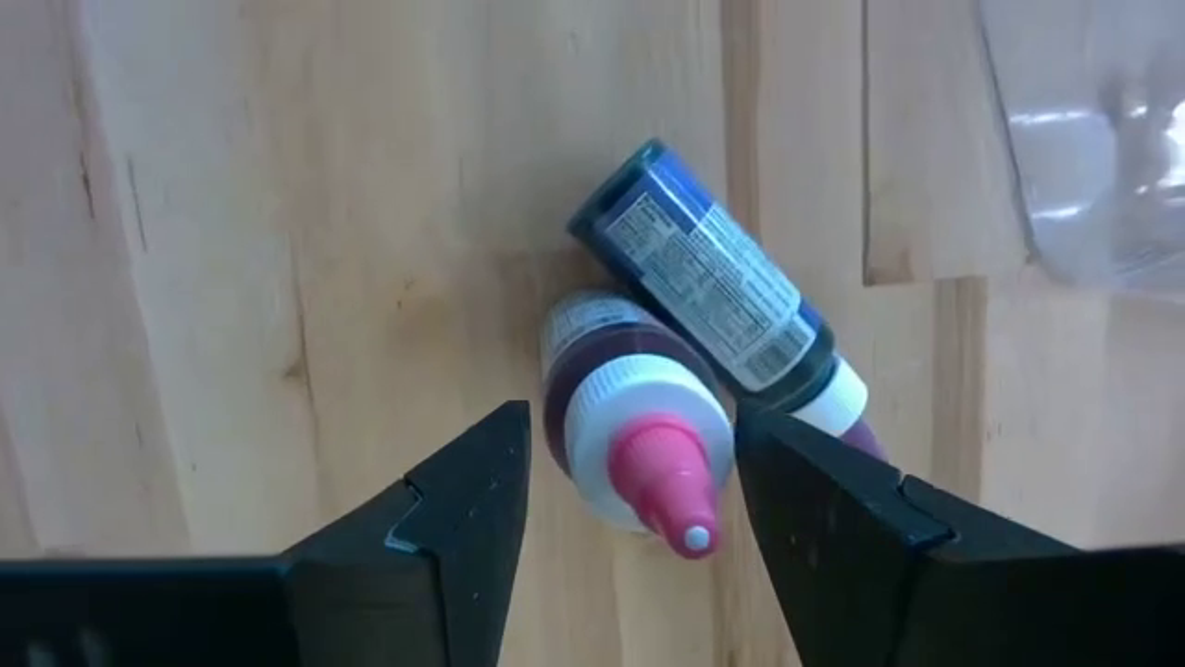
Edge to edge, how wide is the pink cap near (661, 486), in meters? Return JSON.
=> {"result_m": 0.012}
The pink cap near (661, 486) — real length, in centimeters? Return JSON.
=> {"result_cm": 2.2}
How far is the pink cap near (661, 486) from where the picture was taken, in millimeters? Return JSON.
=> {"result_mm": 88}
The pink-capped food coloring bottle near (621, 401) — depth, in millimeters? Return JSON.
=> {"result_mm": 99}
